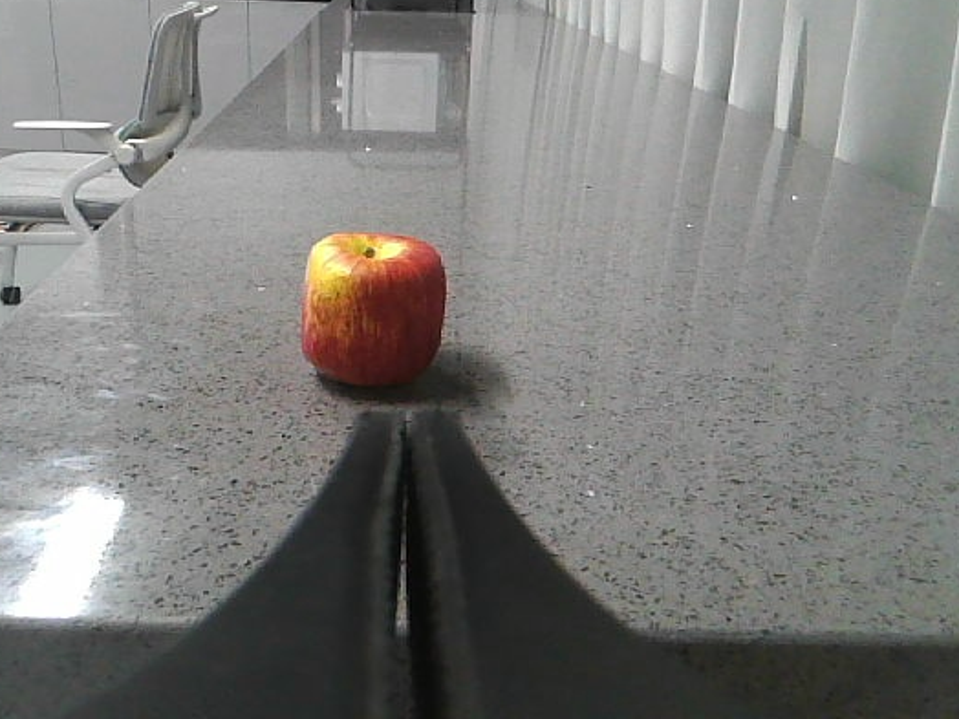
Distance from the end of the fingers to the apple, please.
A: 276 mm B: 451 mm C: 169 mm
A
